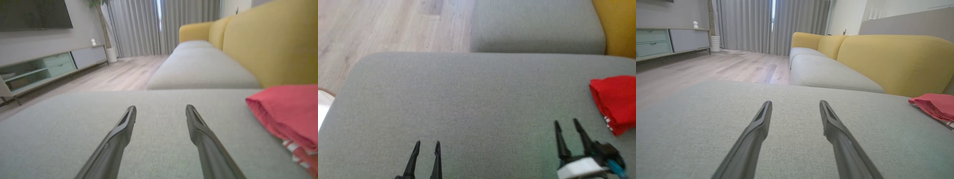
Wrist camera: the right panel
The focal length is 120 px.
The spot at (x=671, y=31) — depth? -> The camera is 158.9 centimeters from the spot at (x=671, y=31).
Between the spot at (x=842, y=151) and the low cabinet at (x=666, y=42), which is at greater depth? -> The low cabinet at (x=666, y=42), it's more distant.
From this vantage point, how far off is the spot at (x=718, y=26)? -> 328.0 centimeters from the camera.
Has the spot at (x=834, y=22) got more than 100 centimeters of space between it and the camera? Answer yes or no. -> yes
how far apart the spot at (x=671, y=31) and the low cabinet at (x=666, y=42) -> About 18.4 centimeters.
